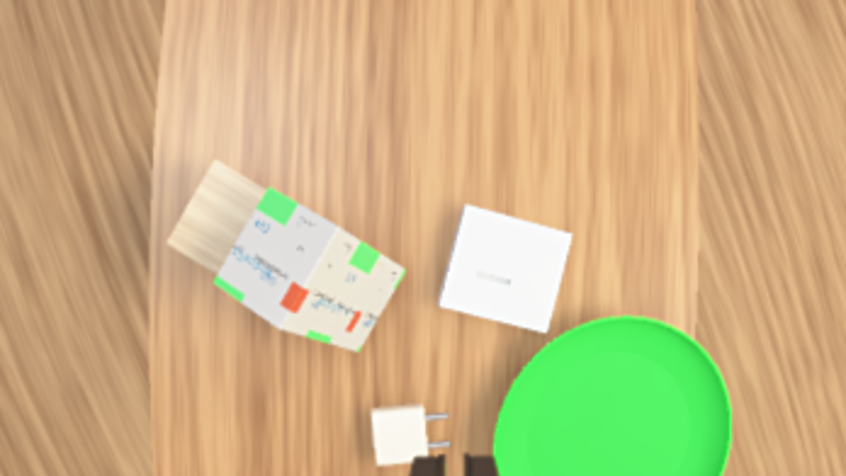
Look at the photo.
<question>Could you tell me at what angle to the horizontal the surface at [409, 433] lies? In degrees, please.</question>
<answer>Around 0 degrees</answer>
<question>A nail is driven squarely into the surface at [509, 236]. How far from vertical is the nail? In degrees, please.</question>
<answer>Around 0 degrees</answer>
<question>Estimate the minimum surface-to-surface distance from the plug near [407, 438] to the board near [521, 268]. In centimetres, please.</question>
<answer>Around 6.5 cm</answer>
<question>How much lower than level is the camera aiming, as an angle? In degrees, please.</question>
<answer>Around 83 degrees</answer>
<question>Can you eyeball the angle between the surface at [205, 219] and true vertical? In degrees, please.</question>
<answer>Around 90 degrees</answer>
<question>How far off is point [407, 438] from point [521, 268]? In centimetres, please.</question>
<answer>Around 13.0 cm</answer>
